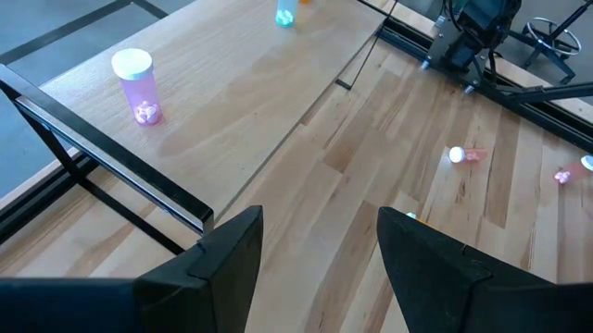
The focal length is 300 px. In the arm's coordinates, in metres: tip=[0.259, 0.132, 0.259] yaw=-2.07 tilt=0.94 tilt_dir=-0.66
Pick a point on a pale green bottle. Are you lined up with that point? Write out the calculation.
Pale green bottle: pixel (286, 14)
Going straight down, the gripper lands at: (256, 316)
Offset right in the picture ≈ -0.002 m
Offset up in the picture ≈ 0.307 m
Picture right, in the arm's axes = (cos(yaw), sin(yaw)) = (cos(-2.07), sin(-2.07)) = (-0.479, -0.878)
Picture up, in the arm's axes = (-sin(yaw), cos(yaw)) = (0.878, -0.479)
Move = offset right × picture right + offset up × picture up = -0.002 × (-0.479, -0.878) + 0.307 × (0.878, -0.479) = (0.271, -0.145) m
Goal = tip + move = (0.259, 0.132) + (0.271, -0.145) = (0.530, -0.013) m
Distance to move = √(0.271² + (-0.145)²) = 0.307 m
Lined up (within 0.02 m)? 0.307 ≥ 0.02, so no
